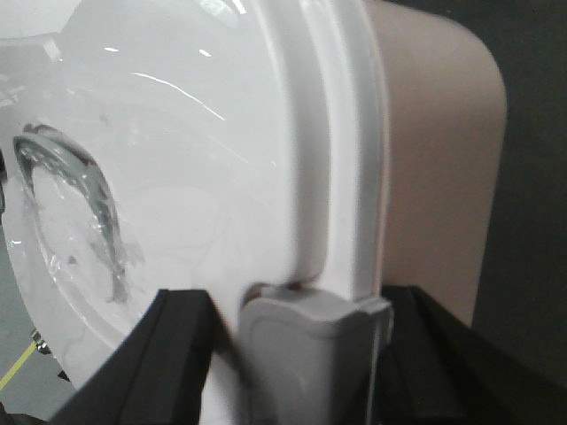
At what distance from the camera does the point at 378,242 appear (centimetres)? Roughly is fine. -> About 9 cm.
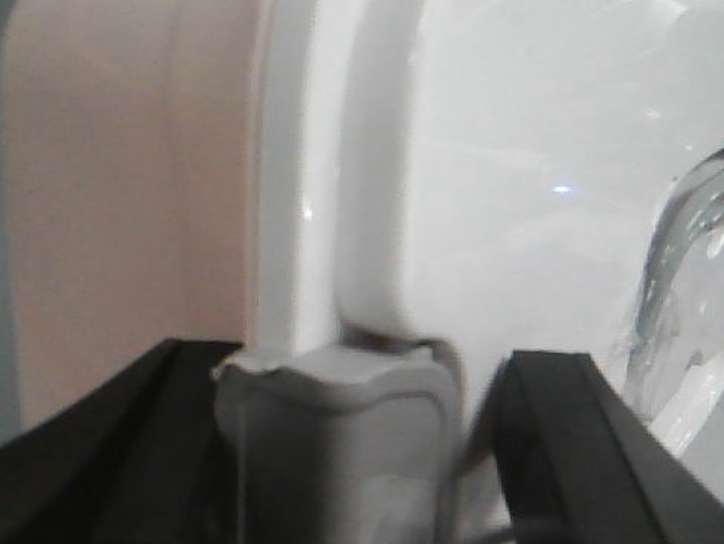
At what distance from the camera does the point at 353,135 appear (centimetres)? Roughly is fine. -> About 9 cm.
